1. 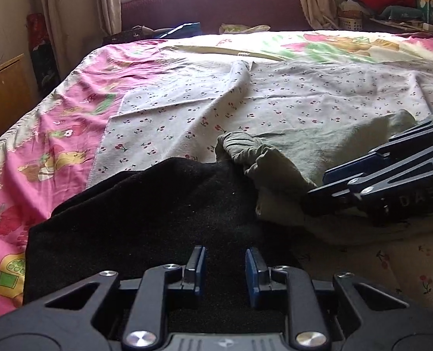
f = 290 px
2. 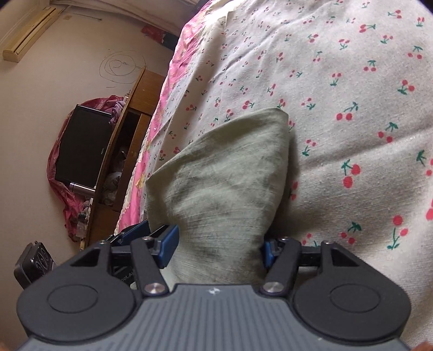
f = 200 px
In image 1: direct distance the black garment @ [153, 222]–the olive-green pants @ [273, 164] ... 3.9 in
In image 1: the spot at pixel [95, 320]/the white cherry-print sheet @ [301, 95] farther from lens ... the white cherry-print sheet @ [301, 95]
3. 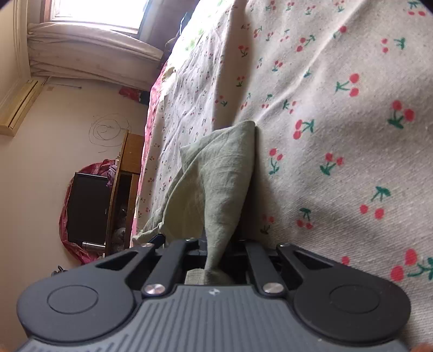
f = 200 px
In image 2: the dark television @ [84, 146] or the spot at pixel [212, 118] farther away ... the dark television @ [84, 146]
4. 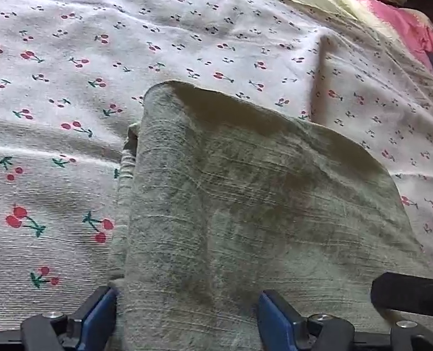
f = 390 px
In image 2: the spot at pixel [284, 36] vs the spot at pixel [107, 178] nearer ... the spot at pixel [284, 36]
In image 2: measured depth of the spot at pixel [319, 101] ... 5.1 in
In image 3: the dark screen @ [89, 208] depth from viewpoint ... 59.0 in
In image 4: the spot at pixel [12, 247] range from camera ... 5.6 in
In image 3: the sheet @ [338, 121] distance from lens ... 3.0 in
